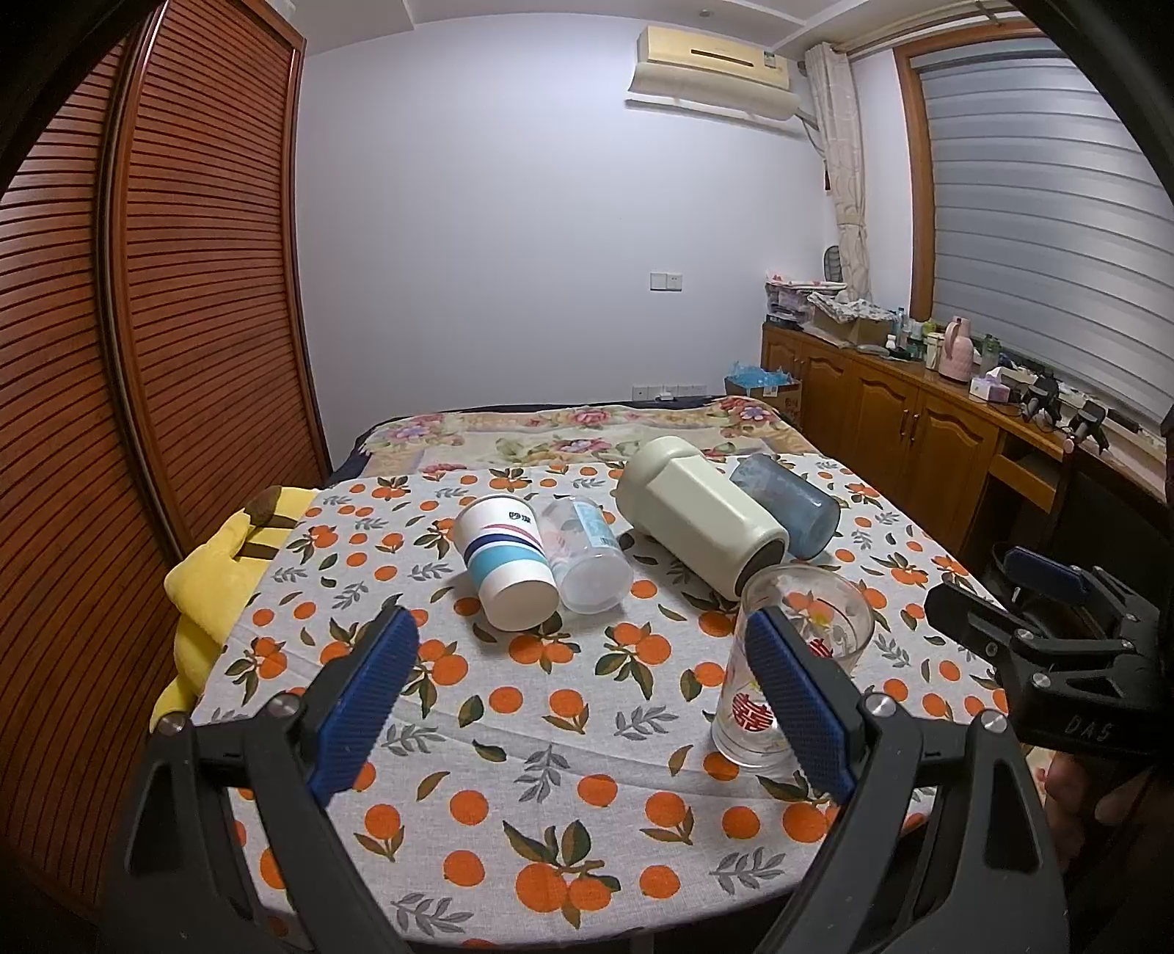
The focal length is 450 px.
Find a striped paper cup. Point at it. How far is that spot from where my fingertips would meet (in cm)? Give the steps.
Where the fingertips would meet: at (582, 605), depth ≈ 13.1 cm
Striped paper cup: at (502, 562), depth ≈ 28.9 cm
Forward = object depth - fingertip depth = 28.9 - 13.1 = 15.8 cm
Right of the fingertips ≈ -5.3 cm
Down from the fingertips ≈ 1.4 cm
Distance = √(forward² + right² + down²) = √(15.8² + (-5.3)² + 1.4²) = 16.7 cm
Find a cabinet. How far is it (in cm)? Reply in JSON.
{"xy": [917, 417], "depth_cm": 127.0}
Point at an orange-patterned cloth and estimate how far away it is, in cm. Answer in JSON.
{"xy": [557, 734], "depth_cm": 22.8}
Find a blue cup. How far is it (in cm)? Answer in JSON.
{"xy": [788, 503], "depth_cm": 36.1}
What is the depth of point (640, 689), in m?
0.26
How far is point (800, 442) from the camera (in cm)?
123.0
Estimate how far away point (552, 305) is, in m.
2.07
